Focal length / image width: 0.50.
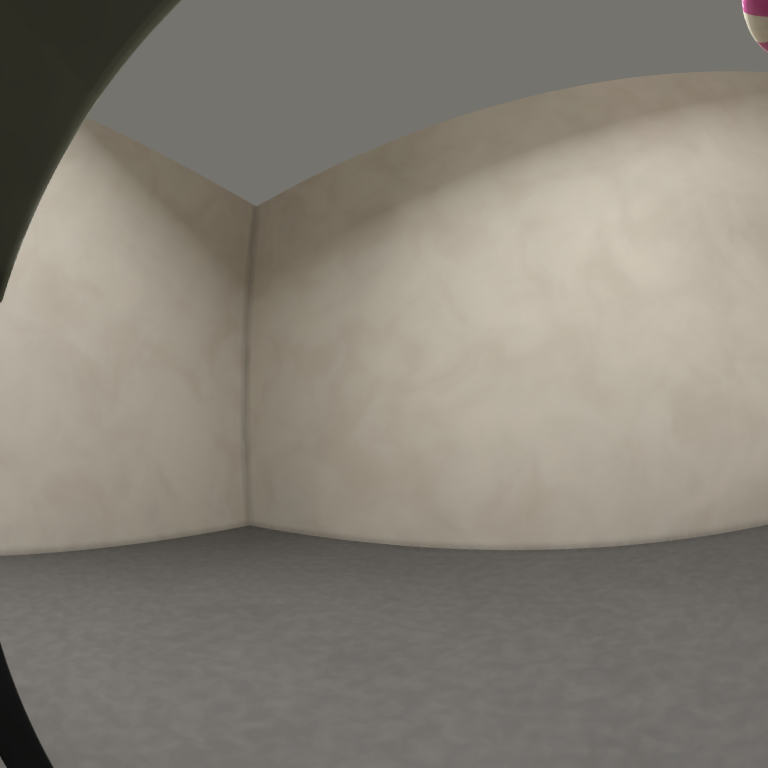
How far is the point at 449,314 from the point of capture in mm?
1905

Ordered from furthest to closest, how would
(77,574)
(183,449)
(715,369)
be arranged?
(183,449), (715,369), (77,574)

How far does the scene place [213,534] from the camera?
2109 mm

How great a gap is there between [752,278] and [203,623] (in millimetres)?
2542

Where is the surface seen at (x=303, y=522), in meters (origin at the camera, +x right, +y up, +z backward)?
(-0.492, -0.847, -2.216)

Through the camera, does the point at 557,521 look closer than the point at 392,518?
Yes

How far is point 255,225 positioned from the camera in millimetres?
2816

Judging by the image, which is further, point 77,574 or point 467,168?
point 467,168

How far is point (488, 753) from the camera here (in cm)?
39.9

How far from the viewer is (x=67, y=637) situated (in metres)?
0.621

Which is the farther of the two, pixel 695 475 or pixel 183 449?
pixel 183 449

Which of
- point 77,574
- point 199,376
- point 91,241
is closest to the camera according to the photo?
point 77,574

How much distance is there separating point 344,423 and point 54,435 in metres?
1.590

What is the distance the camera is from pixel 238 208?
2.676 metres

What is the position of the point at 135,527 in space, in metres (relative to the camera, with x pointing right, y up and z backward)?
(-1.372, -0.792, -1.718)

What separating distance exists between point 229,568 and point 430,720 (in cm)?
123.8

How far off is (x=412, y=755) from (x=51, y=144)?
83.2 cm

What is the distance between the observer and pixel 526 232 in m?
1.740

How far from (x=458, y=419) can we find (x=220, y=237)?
210.7 cm

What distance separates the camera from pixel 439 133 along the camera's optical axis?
2060 millimetres

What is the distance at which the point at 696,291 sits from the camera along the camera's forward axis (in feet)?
4.257

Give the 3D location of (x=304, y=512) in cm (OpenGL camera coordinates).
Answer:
(-48.3, -78.1, -222.0)

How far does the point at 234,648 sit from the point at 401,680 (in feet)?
1.451
